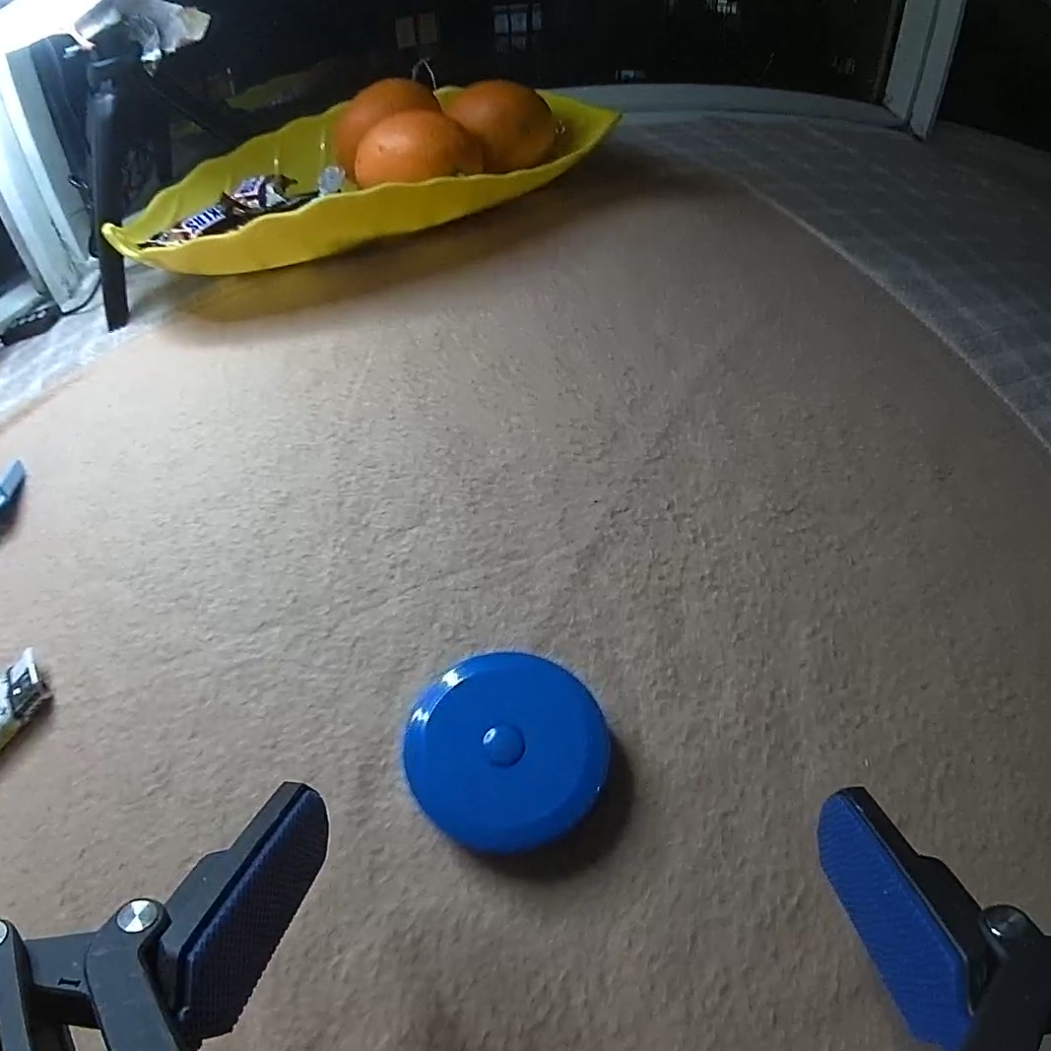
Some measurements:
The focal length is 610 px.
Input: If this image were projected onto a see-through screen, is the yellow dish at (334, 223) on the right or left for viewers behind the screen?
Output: right
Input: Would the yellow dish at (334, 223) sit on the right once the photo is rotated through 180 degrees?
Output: yes
